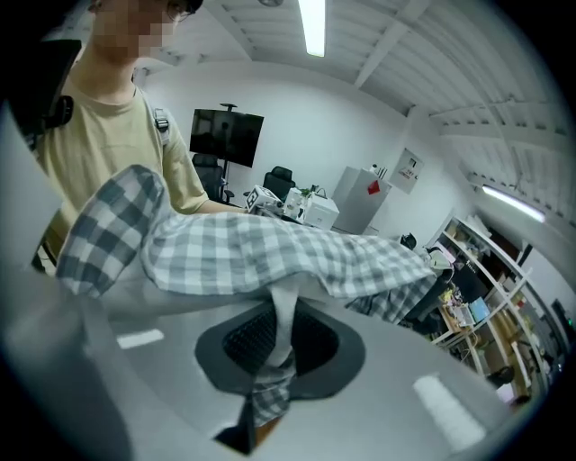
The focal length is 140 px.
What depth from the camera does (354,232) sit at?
72.30 inches

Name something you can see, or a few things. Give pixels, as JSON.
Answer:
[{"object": "pillowcase", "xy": [271, 253]}]
